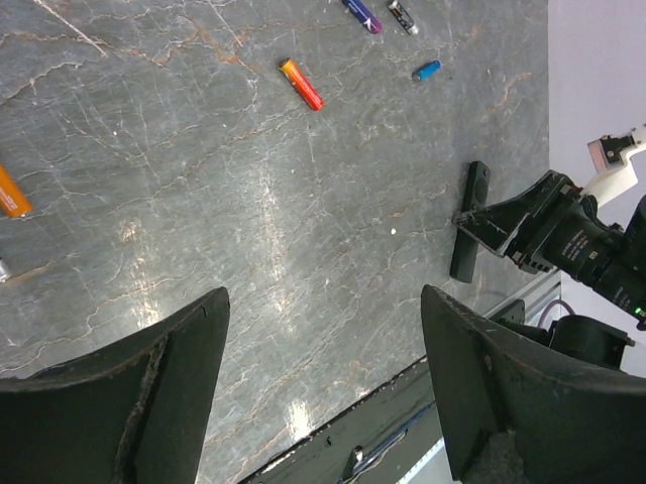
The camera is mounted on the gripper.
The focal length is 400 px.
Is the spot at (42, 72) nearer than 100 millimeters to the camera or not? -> No
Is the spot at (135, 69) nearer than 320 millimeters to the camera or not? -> Yes
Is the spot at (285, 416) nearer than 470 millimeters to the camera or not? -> Yes
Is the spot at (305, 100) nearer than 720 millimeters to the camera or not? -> Yes
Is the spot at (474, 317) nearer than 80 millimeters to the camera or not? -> No
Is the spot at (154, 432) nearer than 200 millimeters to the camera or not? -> Yes
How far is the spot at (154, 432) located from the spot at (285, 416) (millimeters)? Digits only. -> 246
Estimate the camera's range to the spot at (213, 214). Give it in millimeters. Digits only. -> 260
